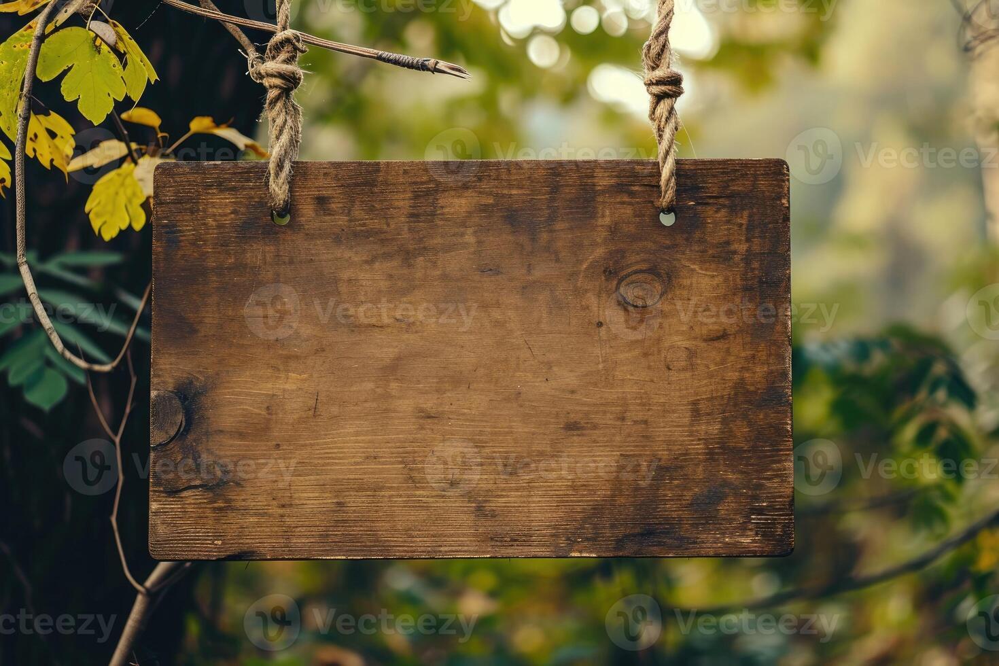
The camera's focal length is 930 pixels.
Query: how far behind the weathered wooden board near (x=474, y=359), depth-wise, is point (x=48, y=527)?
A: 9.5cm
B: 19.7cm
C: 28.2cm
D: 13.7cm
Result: C
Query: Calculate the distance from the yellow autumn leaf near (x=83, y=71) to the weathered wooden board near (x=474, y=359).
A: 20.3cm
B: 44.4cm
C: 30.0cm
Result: C
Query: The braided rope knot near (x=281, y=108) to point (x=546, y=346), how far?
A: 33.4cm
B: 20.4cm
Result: B
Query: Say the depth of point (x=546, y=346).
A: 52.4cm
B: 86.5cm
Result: A
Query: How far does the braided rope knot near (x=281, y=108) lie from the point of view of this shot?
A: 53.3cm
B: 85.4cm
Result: A
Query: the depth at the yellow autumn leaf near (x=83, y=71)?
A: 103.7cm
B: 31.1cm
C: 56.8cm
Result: C
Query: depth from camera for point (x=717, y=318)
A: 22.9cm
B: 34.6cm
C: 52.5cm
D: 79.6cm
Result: C
